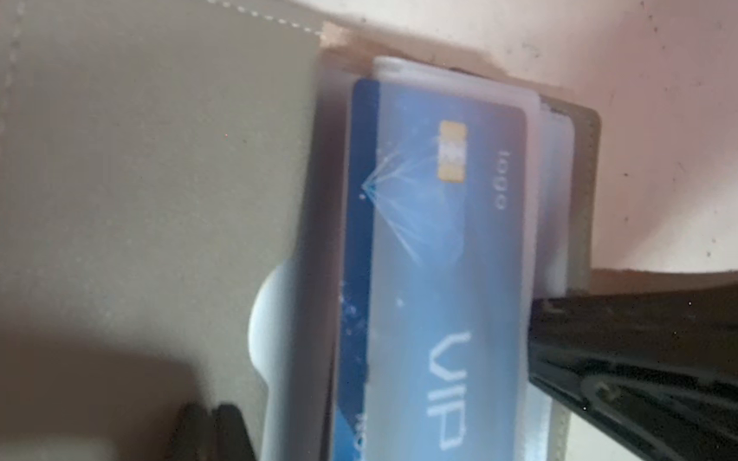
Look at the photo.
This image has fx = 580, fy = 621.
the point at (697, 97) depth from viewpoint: 236 millimetres
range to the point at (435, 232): 120 millimetres
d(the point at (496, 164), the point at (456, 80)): 20 millimetres
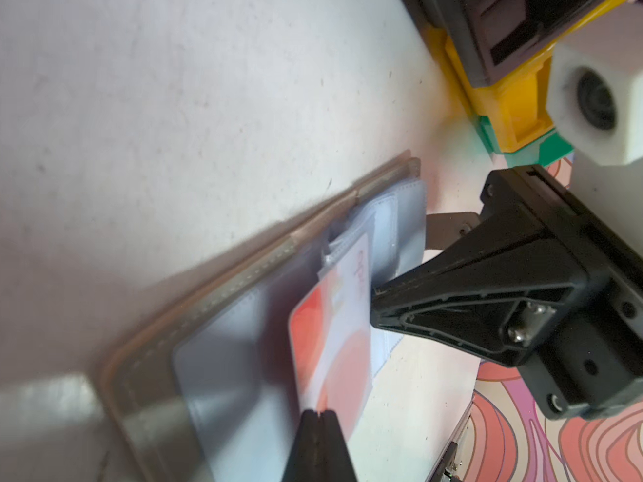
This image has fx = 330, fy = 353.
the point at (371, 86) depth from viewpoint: 126 millimetres
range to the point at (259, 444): 105 millimetres
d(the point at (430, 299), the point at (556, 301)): 47 millimetres
